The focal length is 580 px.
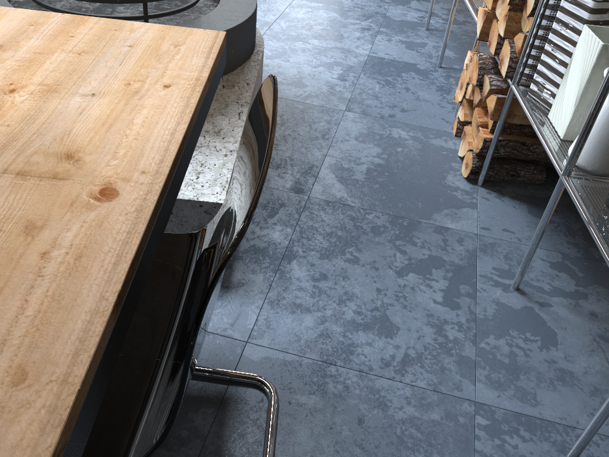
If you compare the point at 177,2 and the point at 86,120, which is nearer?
the point at 86,120

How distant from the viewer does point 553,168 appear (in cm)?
234

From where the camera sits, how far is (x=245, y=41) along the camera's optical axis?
7.39ft

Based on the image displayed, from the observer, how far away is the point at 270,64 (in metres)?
2.92

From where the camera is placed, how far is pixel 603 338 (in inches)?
65.5

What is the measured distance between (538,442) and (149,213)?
111cm

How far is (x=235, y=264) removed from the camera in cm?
176

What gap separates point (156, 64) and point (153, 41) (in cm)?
12

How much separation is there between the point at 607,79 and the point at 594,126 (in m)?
0.17

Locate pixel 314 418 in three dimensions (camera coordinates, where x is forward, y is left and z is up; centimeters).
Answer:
(137, -2, -45)

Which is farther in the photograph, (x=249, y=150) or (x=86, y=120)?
(x=86, y=120)

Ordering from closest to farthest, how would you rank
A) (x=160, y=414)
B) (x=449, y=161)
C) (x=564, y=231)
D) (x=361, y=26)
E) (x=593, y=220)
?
1. (x=160, y=414)
2. (x=593, y=220)
3. (x=564, y=231)
4. (x=449, y=161)
5. (x=361, y=26)

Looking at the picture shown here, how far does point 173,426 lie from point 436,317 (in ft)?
2.57

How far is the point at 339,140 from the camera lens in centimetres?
240

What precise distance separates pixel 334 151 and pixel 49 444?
192cm

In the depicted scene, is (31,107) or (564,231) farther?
(564,231)

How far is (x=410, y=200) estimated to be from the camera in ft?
6.93

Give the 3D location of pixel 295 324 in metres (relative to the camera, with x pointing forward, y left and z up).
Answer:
(1.59, 0.03, -0.26)

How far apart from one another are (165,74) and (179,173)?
272 millimetres

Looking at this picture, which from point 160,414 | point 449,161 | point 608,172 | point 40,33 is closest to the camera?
point 160,414

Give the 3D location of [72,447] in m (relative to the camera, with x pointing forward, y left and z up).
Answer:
(0.54, 0.22, -0.21)

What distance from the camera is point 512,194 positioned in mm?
2210

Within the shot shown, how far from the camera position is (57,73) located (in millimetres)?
1044
